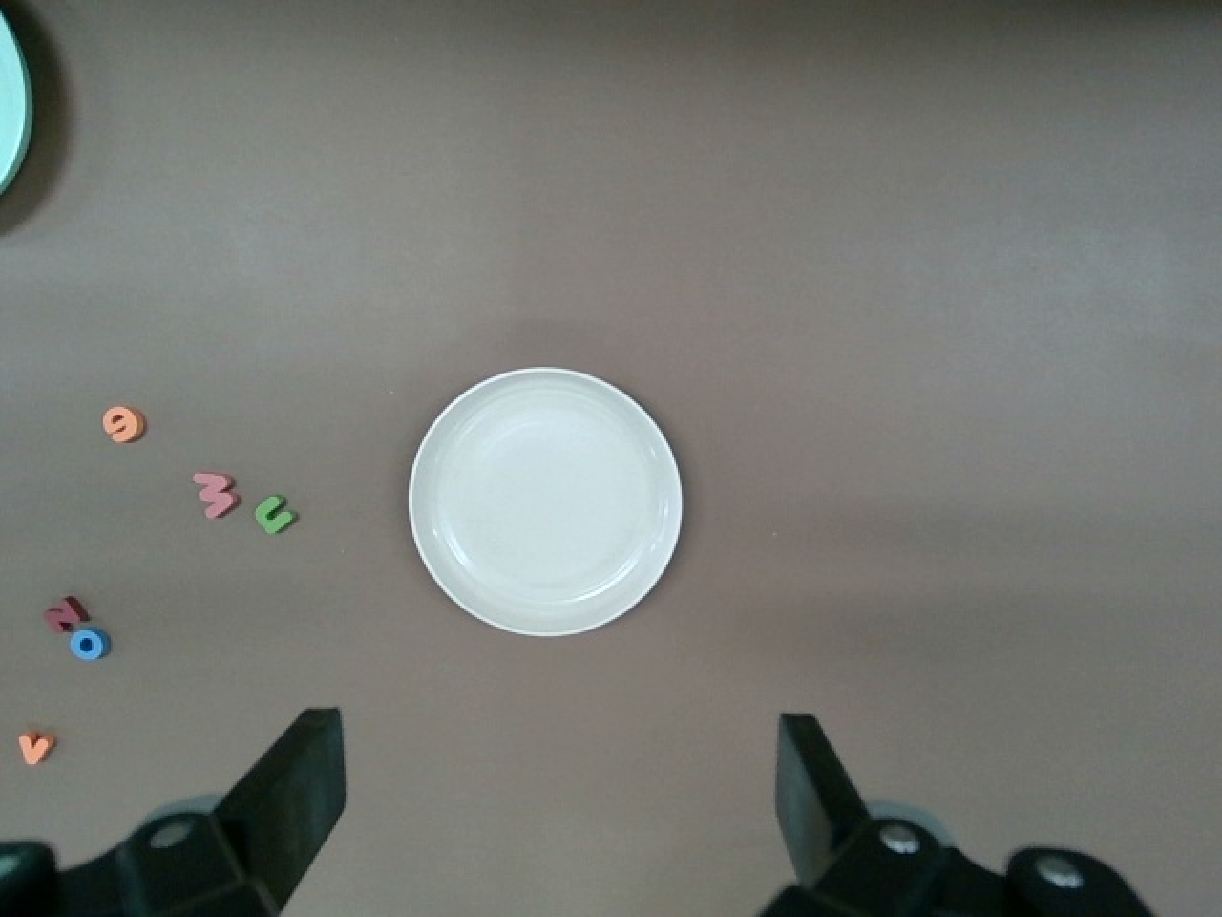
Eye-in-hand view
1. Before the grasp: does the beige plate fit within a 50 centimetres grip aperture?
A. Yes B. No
A
